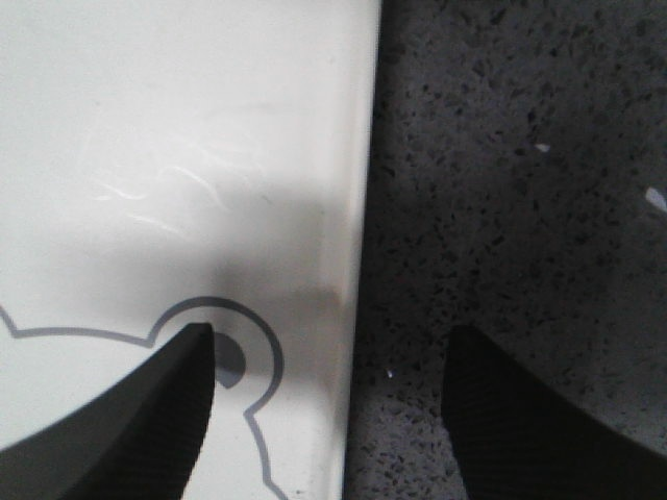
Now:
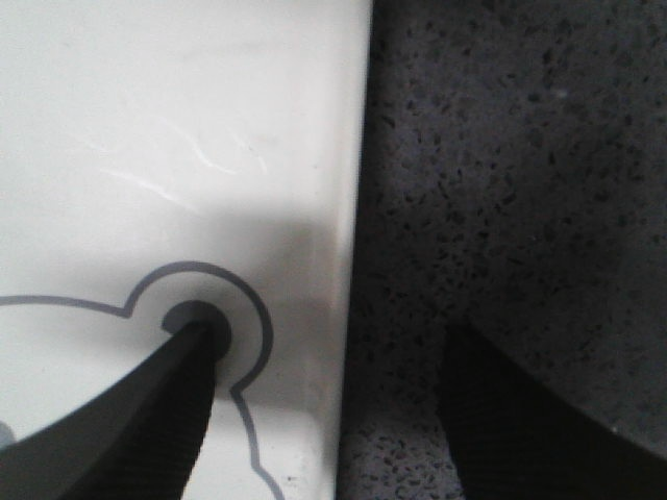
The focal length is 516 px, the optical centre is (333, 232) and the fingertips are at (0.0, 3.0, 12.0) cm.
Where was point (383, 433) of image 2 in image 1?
[383, 449]
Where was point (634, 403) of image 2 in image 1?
[611, 423]
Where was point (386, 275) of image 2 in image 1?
[386, 307]
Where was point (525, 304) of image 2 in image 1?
[513, 334]
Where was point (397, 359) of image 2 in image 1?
[397, 384]
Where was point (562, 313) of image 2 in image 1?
[546, 342]
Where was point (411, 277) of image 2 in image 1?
[409, 309]
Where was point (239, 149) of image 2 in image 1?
[254, 197]
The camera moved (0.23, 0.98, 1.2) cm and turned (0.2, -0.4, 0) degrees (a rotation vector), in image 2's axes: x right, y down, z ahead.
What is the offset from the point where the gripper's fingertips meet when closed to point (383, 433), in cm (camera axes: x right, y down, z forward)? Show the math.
Same point in image 1: (383, 449)
Lens distortion: small
Without the rotation = (383, 449) rotated by (-0.2, 0.4, 0) degrees = (387, 451)
Parallax in y = 451 − 433 = 18 px
Pixels from centre = 451 − 232 = 219 px
Depth = (focal length × move down − pixels from centre × move ahead) / parallax = (516 × 0.98 − 219 × 1.2) / 18 = (505.68 − 262.8) / 18 = 242.88 / 18 = 13.5 cm
Right of the camera = (x − centre x) × depth / focal length = (383 − 333) × 13.5 / 516 = 1.3 cm
Down from the camera = (y − centre y) × depth / focal length = (433 − 232) × 13.5 / 516 = 5.3 cm
Offset = (right, down, depth) − fingertips = (1.3, 5.3, 13.5) − (0.0, 3.0, 12.0) = (1.3, 2.3, 1.5) cm
Between the fingers? no
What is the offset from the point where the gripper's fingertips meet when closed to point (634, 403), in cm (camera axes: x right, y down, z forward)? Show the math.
Same point in image 1: (611, 423)
Lens distortion: small
Without the rotation = (611, 423) rotated by (-0.2, 0.4, 0) degrees = (616, 426)
Parallax in y = 426 − 403 = 23 px
Pixels from centre = 426 − 232 = 194 px
Depth = (focal length × move down − pixels from centre × move ahead) / parallax = (516 × 0.98 − 194 × 1.2) / 23 = (505.68 − 232.8) / 23 = 272.88 / 23 = 11.9 cm
Right of the camera = (x − centre x) × depth / focal length = (634 − 333) × 11.9 / 516 = 6.9 cm
Down from the camera = (y − centre y) × depth / focal length = (403 − 232) × 11.9 / 516 = 3.9 cm
Offset = (right, down, depth) − fingertips = (6.9, 3.9, 11.9) − (0.0, 3.0, 12.0) = (6.9, 0.9, -0.1) cm
Between the fingers? no
